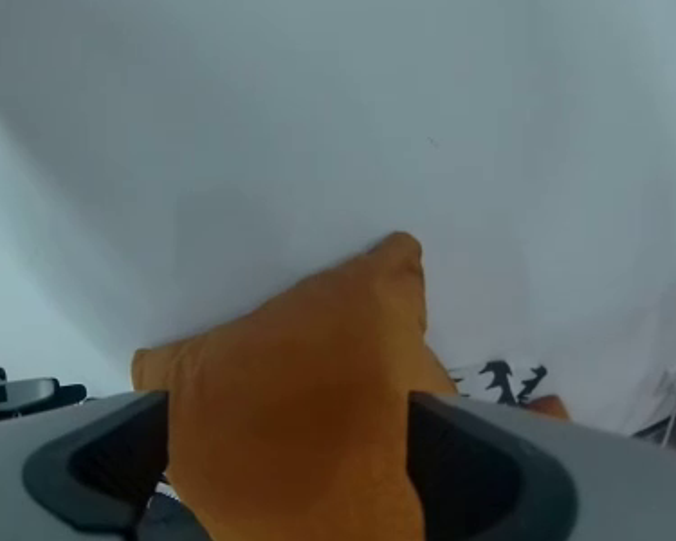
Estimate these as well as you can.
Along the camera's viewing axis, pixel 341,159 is 17.0 centimeters out.
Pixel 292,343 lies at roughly 18.1 centimeters from the camera.
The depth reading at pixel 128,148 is 16.7 centimeters.
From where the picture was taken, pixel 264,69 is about 13.8 centimeters away.
